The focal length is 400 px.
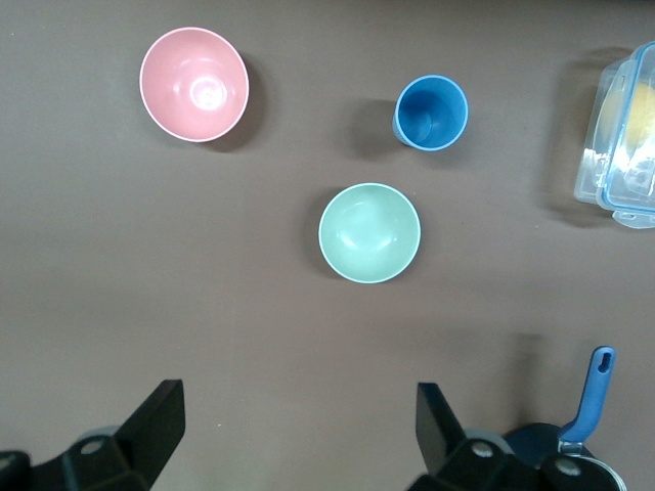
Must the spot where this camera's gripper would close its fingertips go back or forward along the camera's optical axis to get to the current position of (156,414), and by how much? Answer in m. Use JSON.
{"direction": "back", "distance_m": 0.038}

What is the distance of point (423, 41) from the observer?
53.3cm

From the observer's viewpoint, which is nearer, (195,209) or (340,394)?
(195,209)

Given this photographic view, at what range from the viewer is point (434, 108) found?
1.719ft

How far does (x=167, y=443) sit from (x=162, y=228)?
489 millimetres

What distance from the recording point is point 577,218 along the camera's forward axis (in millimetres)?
580

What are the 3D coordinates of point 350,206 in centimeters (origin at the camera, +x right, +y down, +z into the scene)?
(2.9, -5.7, 55.6)

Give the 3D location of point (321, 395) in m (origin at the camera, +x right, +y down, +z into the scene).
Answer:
(-0.013, 0.235, 0.627)

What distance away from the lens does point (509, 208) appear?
0.58 m

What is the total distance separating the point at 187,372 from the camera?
61.7 cm

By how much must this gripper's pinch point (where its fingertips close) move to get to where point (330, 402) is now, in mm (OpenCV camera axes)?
(11, 188, 465)

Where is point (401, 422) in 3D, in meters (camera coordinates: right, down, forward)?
(0.116, 0.284, 0.637)

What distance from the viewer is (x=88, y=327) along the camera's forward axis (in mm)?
601

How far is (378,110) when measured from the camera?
55.0cm

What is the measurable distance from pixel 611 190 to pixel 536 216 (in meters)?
0.10

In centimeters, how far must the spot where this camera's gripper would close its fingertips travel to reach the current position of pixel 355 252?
41.3

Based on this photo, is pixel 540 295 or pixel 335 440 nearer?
pixel 540 295

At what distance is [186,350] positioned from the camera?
61.0cm

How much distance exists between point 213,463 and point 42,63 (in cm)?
64.9

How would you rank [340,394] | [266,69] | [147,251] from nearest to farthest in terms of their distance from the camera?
[266,69] → [147,251] → [340,394]

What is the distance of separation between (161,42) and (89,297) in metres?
0.38

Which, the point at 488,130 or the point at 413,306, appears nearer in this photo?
the point at 488,130

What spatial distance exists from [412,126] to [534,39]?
0.20m

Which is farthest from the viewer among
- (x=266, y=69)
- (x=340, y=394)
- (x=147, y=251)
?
(x=340, y=394)

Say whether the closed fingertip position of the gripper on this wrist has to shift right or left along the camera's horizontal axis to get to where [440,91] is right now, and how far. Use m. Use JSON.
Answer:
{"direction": "right", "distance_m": 0.143}

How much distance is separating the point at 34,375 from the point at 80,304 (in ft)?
0.48

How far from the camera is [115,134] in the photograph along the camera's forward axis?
551 mm
